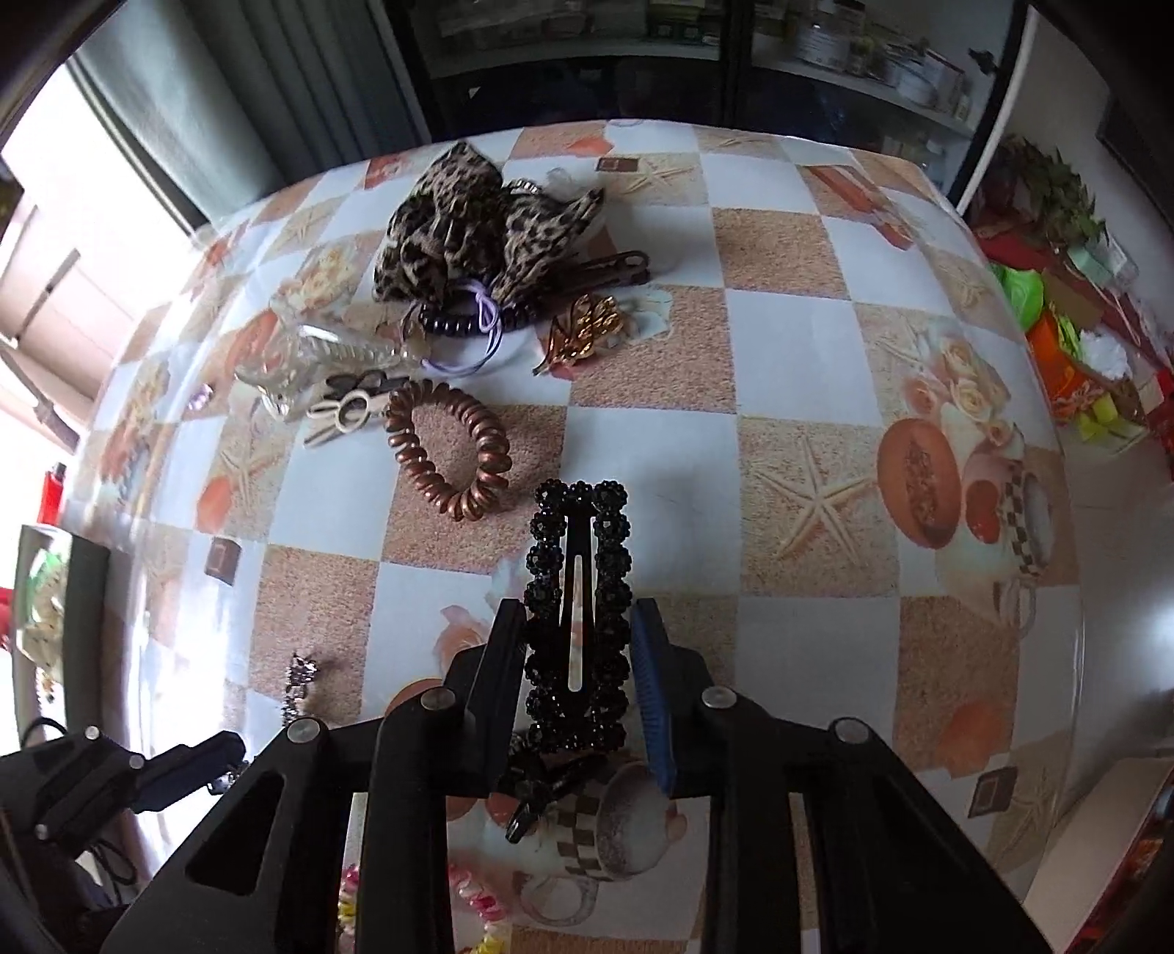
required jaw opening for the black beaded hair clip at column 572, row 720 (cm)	2.5
